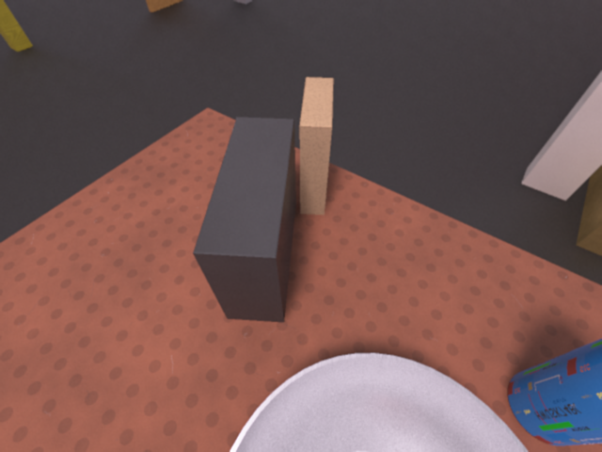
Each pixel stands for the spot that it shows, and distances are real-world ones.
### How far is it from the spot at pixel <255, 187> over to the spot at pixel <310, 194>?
12.0 cm

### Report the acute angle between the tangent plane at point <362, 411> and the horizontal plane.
38°

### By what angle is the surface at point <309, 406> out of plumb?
40°

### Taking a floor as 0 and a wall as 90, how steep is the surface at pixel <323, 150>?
90°

